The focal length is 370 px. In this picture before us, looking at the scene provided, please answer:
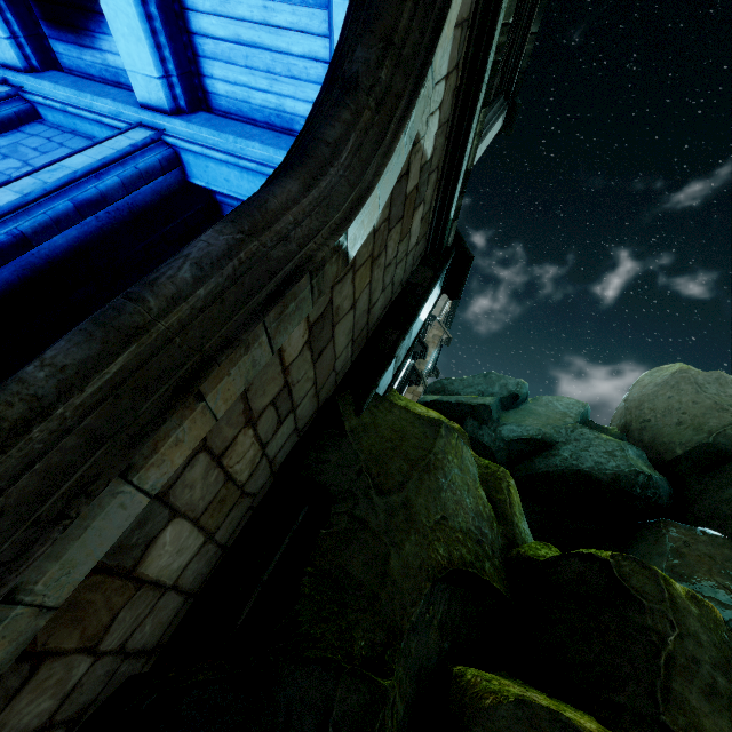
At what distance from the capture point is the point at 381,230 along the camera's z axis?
10.2 feet

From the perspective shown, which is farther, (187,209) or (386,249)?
(187,209)

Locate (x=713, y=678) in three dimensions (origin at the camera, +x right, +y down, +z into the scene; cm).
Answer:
(210, 189, 221)

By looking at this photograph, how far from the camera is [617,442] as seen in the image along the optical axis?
1210 centimetres

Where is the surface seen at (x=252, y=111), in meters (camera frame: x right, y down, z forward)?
(-1.62, -3.62, 5.21)

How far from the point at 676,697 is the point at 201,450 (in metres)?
3.05

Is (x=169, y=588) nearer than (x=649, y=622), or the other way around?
(x=169, y=588)

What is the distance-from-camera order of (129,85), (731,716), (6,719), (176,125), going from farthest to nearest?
(129,85)
(176,125)
(731,716)
(6,719)

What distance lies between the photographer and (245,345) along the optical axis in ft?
5.77

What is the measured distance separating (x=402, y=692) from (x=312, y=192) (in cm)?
289

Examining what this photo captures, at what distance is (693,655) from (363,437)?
2.58 meters

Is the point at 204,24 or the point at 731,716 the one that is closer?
the point at 731,716

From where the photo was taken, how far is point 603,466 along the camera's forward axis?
11641mm

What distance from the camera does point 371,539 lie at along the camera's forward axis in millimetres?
2584

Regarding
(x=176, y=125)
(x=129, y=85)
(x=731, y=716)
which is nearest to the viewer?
(x=731, y=716)

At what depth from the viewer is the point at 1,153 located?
216 inches

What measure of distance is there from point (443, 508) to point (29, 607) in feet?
8.71

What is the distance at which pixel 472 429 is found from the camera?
558 inches

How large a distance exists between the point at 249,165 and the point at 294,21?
5.31ft

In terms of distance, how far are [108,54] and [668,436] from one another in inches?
642

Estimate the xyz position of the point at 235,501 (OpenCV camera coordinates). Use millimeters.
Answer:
(-906, 937, 2531)

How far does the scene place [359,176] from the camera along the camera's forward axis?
91.4 inches

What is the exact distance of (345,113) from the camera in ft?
7.39
